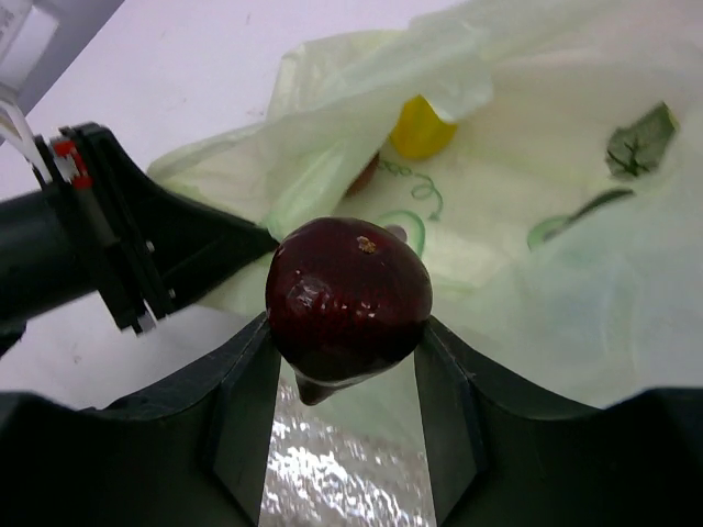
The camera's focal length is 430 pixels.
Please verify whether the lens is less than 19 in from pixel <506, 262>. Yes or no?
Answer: yes
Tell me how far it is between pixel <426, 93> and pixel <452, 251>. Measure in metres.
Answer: 0.111 m
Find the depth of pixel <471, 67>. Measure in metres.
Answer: 0.263 m
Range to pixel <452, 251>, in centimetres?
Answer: 31.3 cm
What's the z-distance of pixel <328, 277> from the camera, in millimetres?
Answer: 122 mm
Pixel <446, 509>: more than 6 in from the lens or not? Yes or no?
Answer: no
